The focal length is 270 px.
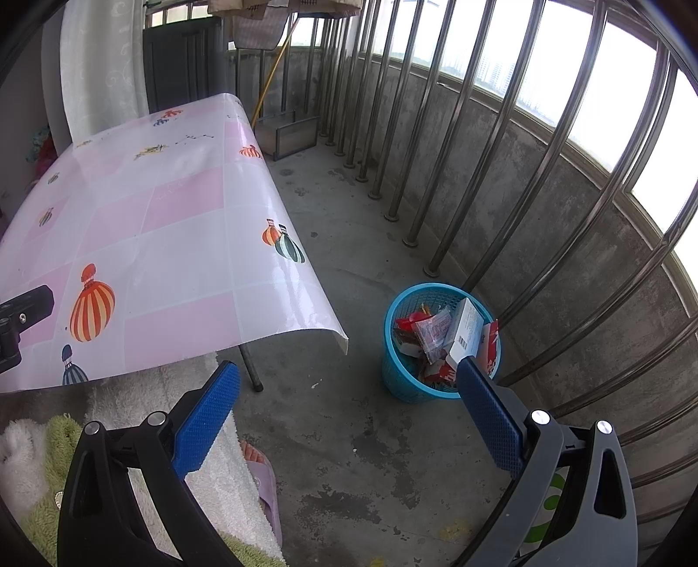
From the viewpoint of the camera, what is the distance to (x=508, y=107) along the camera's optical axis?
421 millimetres

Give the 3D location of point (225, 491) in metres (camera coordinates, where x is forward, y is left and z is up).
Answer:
(0.169, 0.108, -0.180)

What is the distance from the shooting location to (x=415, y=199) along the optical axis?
0.98m

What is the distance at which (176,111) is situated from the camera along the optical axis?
46.4 cm

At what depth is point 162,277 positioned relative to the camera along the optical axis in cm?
17.5

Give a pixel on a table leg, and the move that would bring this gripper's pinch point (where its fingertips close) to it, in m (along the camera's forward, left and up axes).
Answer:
(251, 369), offset (0.429, 0.216, -0.146)

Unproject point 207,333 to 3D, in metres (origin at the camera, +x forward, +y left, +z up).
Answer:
(0.155, 0.090, -0.030)

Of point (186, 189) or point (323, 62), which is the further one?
point (323, 62)

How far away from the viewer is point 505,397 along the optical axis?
0.245 ft

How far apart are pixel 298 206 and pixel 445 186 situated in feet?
1.83

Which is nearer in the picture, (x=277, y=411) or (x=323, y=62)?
(x=277, y=411)

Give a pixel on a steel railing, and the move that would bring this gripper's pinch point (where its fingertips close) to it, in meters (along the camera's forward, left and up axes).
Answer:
(479, 174), offset (0.440, -0.327, 0.317)

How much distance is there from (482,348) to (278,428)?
1.536ft

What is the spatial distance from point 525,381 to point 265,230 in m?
0.82

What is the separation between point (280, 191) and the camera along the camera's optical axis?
1.07 meters

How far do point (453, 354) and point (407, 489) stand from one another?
0.36m

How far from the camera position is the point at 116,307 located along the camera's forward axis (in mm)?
153

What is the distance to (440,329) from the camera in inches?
18.45

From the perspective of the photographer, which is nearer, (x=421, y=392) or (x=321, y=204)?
(x=421, y=392)

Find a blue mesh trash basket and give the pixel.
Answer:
[395, 375]
